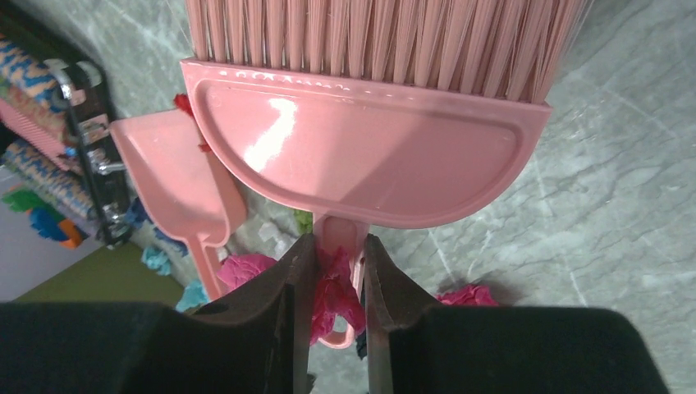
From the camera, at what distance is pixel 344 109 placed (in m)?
0.100

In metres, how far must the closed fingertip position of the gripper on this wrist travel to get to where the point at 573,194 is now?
0.120

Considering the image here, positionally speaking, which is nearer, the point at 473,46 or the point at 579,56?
the point at 473,46

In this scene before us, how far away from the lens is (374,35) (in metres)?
0.089

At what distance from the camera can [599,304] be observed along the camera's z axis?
0.678ft

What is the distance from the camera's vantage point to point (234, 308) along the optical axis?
2.86 inches

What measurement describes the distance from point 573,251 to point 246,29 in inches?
7.68

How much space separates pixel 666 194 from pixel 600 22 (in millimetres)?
83

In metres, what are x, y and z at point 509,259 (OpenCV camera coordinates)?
(0.096, 0.040, 0.220)

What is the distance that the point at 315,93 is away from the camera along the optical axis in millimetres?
99

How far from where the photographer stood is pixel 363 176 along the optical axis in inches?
4.38

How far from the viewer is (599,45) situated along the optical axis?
0.137 metres

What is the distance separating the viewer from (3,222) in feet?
2.139

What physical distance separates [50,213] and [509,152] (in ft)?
2.288

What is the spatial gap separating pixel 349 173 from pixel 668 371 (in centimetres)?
24.0

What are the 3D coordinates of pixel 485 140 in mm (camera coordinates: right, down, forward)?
(36, -15, 97)

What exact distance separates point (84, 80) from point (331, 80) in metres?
0.308

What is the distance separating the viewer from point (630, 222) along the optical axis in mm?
171

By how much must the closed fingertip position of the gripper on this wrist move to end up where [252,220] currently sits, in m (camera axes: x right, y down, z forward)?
(-0.092, 0.005, 0.192)

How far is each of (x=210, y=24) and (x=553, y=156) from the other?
0.157 metres

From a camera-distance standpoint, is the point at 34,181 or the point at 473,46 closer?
the point at 473,46

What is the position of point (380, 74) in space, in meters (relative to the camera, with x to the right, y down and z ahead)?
(0.007, -0.032, 0.094)

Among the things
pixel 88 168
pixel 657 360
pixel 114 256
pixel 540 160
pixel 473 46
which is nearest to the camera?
pixel 473 46

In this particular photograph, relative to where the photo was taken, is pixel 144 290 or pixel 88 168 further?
pixel 144 290

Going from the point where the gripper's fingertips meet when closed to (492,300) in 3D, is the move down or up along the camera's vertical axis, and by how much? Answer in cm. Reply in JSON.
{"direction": "down", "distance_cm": 5.0}

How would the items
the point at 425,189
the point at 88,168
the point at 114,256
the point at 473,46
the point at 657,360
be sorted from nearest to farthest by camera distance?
1. the point at 473,46
2. the point at 425,189
3. the point at 657,360
4. the point at 88,168
5. the point at 114,256

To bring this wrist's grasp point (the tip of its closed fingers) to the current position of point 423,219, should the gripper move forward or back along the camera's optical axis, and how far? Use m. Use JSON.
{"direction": "back", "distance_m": 0.034}
